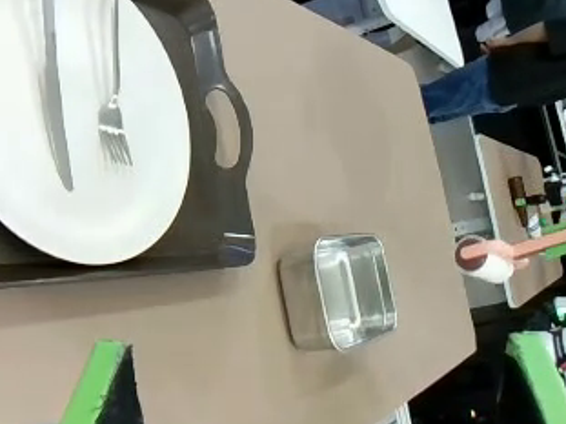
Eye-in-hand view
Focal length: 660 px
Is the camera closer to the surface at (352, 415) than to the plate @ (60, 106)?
no
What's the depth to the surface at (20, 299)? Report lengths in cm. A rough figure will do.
The depth is 44 centimetres.
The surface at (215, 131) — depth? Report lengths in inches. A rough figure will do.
Close to 27 inches.
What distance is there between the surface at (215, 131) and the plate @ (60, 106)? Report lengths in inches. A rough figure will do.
About 9 inches.
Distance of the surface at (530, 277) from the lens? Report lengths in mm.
Roughly 2361 millimetres from the viewpoint.
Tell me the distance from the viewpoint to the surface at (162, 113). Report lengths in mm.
Roughly 580 millimetres from the viewpoint.
